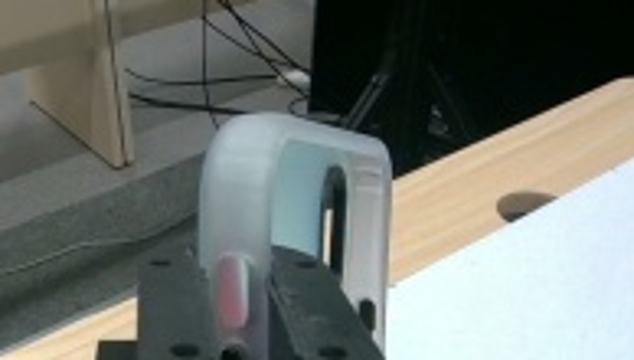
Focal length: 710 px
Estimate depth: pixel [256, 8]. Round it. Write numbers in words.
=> two hundred two centimetres
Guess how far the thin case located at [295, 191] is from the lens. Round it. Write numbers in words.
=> thirteen centimetres
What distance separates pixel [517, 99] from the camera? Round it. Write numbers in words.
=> one hundred forty-three centimetres
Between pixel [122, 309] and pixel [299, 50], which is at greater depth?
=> pixel [299, 50]
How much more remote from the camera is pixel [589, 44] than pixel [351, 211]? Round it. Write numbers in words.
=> one hundred fifteen centimetres
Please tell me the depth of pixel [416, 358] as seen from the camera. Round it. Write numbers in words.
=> thirty-five centimetres
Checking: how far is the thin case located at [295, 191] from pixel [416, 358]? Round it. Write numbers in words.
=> twenty-five centimetres
